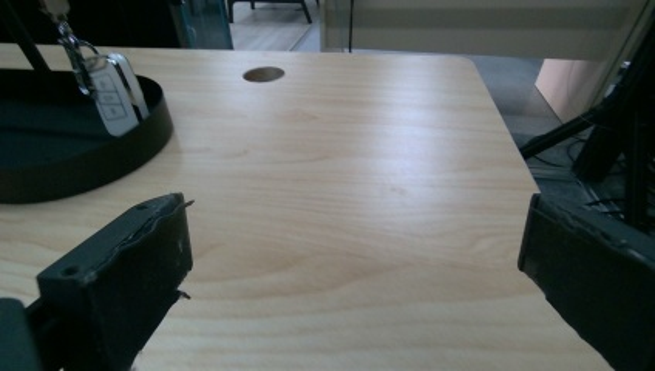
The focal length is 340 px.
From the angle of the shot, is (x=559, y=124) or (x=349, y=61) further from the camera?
(x=559, y=124)

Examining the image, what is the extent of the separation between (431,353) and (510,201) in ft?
0.396

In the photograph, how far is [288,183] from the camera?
0.781 feet

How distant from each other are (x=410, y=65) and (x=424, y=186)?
0.761 ft

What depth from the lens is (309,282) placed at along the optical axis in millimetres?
175

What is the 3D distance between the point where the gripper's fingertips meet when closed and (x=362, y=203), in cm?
10.9

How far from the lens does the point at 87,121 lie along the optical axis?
0.314 m

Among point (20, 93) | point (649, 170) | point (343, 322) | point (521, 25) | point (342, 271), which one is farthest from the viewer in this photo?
point (521, 25)

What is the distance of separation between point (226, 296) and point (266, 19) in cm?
347.1

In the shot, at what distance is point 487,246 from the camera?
0.623 ft

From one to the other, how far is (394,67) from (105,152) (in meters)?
0.318

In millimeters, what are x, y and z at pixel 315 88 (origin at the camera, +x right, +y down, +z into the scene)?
(-12, -104, 362)

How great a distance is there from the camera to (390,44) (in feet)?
4.533

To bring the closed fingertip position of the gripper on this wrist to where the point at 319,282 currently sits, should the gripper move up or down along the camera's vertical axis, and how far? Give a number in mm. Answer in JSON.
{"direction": "down", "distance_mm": 44}

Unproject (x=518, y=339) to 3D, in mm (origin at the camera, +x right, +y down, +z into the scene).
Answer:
(85, 69, 149)

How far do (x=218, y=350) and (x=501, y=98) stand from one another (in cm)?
199.2

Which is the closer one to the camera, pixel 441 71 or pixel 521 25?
pixel 441 71

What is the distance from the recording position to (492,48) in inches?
52.99

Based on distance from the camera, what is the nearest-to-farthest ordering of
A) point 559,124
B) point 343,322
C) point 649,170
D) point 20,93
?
point 343,322
point 20,93
point 649,170
point 559,124

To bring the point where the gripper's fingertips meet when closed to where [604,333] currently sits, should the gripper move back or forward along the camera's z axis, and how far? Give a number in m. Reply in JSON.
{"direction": "back", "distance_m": 0.046}

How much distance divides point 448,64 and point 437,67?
1.9 centimetres

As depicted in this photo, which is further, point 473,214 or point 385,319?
point 473,214

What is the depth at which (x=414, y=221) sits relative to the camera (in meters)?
0.206

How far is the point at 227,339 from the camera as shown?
5.99 inches

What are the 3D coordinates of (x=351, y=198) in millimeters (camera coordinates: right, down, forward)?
(16, 9, 224)

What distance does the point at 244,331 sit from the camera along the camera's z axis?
15.5 cm

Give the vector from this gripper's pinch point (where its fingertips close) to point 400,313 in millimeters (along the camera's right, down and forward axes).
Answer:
(26, 55, 48)
